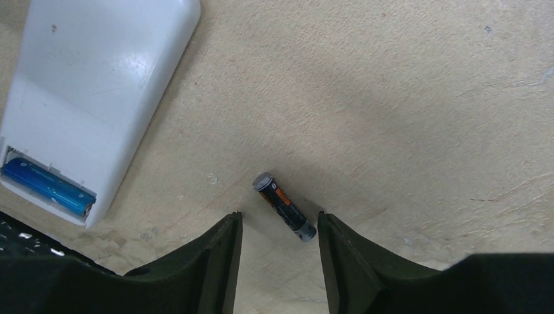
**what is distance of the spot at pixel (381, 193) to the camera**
146 mm

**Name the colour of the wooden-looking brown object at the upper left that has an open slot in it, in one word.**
White

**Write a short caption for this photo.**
Gripper reaching for a battery

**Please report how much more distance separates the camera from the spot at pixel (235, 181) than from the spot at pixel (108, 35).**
40 mm

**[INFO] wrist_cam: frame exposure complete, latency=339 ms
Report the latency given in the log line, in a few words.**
339 ms

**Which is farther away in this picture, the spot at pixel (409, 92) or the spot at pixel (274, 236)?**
the spot at pixel (274, 236)

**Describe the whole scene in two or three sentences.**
Two black gripper fingers are positioned on either side of a black and orange battery lying on a tan surface. At the upper left is a white plastic object with a blue battery in an open slot. A dark, speckled item is partly visible at the lower left.

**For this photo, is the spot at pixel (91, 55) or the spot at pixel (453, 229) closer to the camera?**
the spot at pixel (91, 55)

